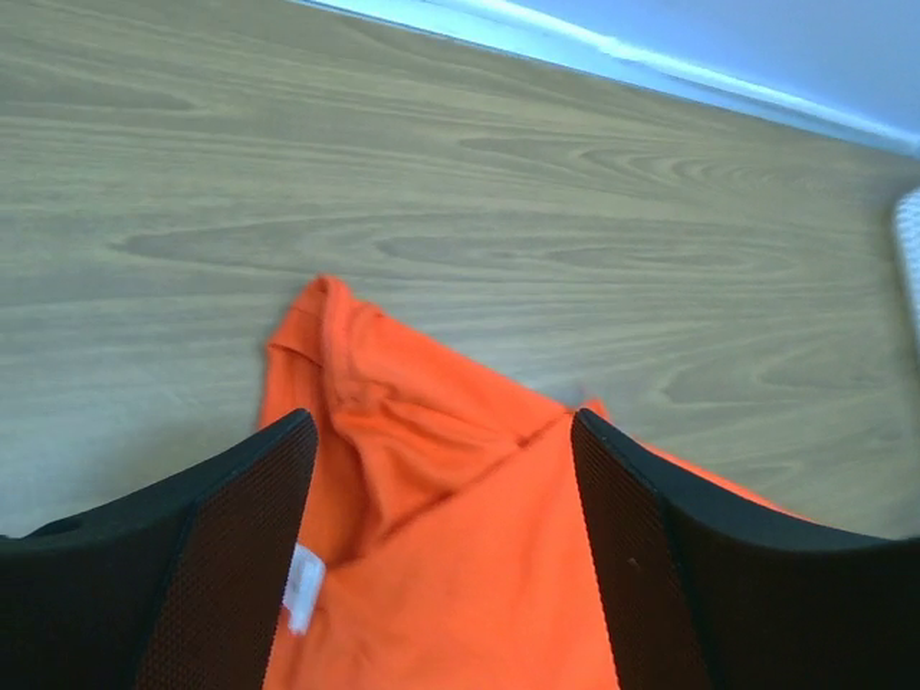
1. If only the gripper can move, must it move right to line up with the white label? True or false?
False
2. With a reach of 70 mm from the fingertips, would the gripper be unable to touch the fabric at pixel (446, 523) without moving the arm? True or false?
True
